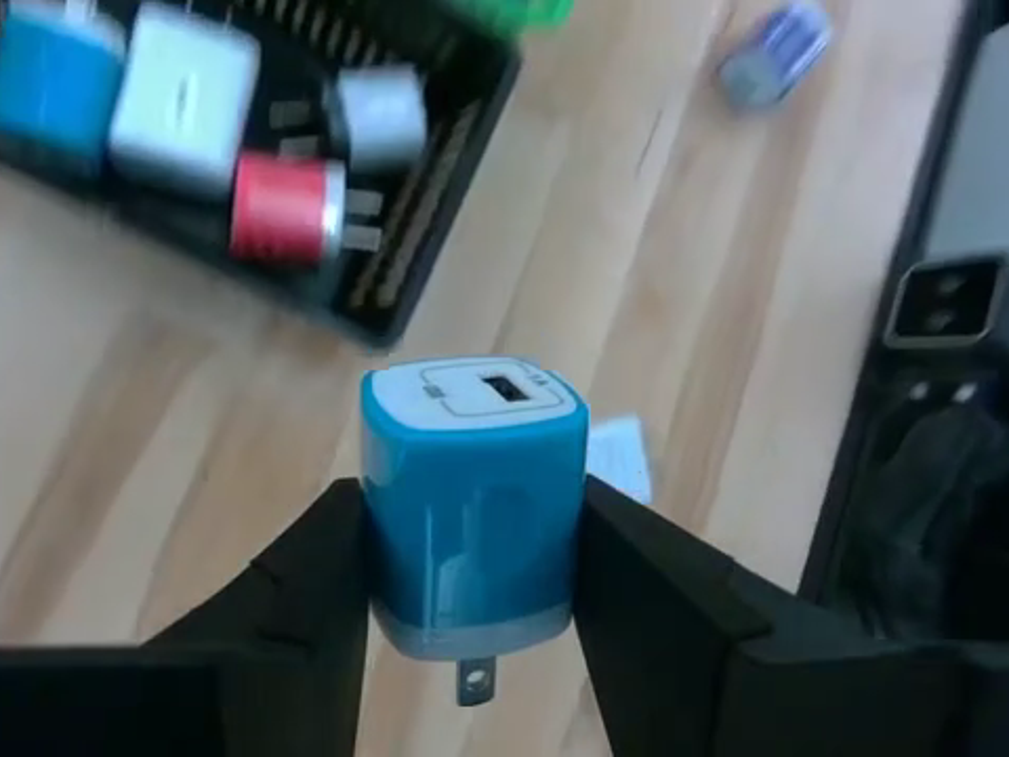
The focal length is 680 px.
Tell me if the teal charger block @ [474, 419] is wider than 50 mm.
No
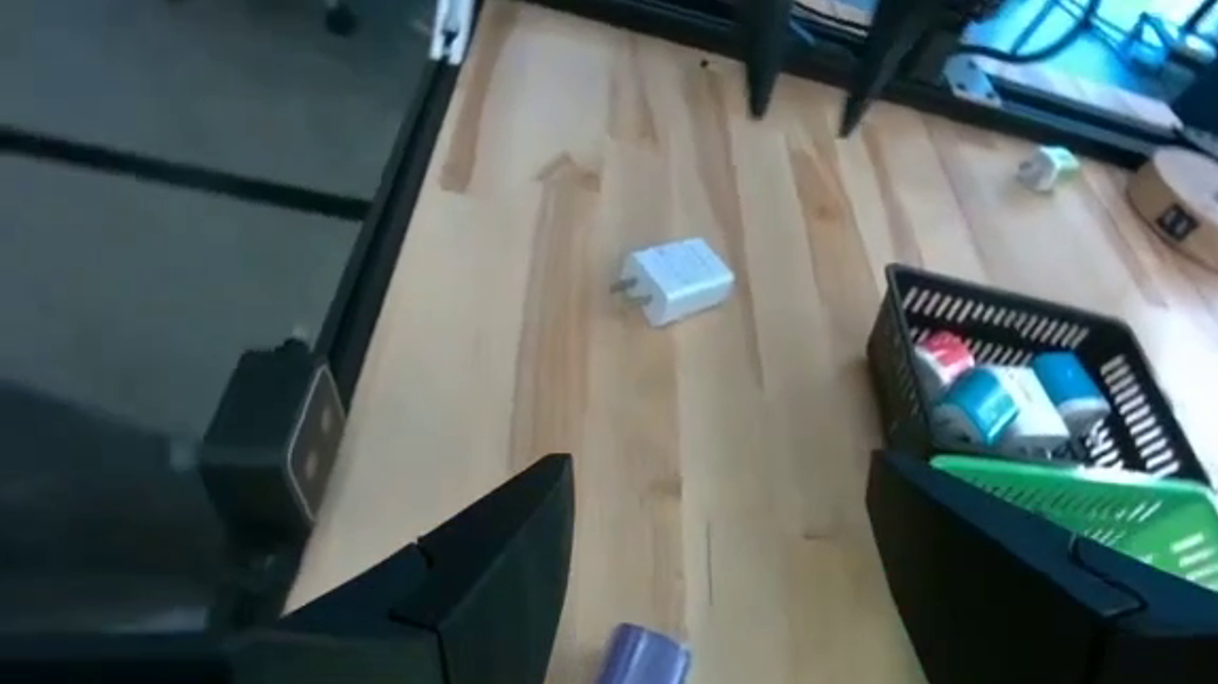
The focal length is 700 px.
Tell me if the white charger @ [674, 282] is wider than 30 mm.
Yes
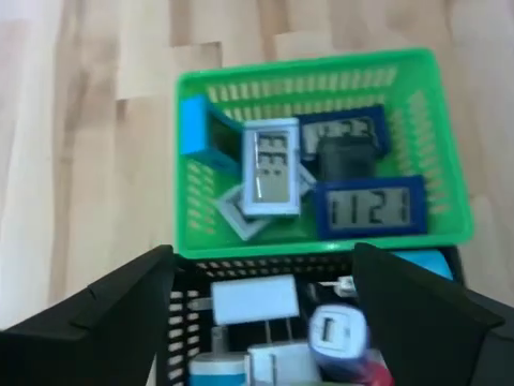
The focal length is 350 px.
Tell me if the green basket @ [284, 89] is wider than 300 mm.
No
